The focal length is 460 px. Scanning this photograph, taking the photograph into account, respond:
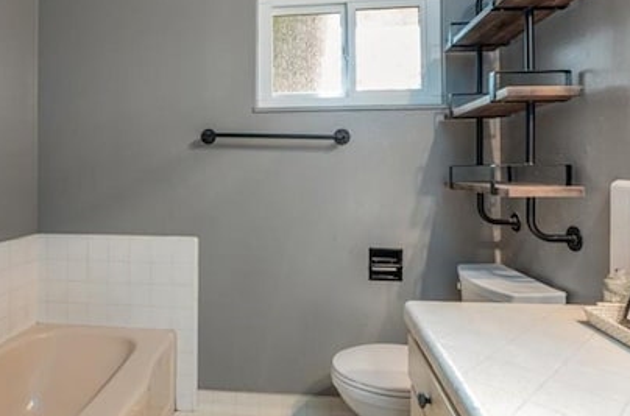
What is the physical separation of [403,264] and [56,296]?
66.0 inches

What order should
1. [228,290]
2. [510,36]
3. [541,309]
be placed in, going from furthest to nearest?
1. [228,290]
2. [510,36]
3. [541,309]

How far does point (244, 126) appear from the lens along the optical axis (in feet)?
6.95

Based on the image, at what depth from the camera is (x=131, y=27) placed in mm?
2075

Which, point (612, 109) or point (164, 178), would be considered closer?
point (612, 109)

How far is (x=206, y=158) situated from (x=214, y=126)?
0.50ft

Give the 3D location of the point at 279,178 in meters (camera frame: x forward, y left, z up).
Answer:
(2.15, 0.17, 0.14)

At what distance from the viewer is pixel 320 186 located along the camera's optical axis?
2.15 meters

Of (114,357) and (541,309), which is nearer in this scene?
(541,309)

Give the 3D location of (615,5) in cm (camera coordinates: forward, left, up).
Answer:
(133, -81, 56)

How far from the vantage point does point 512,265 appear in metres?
2.04

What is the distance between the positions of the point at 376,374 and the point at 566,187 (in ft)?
2.93

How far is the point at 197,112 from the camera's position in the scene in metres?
2.11

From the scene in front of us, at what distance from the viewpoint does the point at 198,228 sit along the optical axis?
217 centimetres

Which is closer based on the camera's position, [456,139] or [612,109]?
[612,109]

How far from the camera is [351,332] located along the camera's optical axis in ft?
7.25

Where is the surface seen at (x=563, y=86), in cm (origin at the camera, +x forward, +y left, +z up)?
(150, -76, 38)

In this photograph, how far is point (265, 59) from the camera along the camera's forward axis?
6.95ft

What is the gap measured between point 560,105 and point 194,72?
4.89ft

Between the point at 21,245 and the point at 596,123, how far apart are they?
231cm

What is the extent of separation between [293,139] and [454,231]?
32.3 inches

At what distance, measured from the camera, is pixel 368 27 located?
214 cm

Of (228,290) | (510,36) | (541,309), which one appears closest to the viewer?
(541,309)
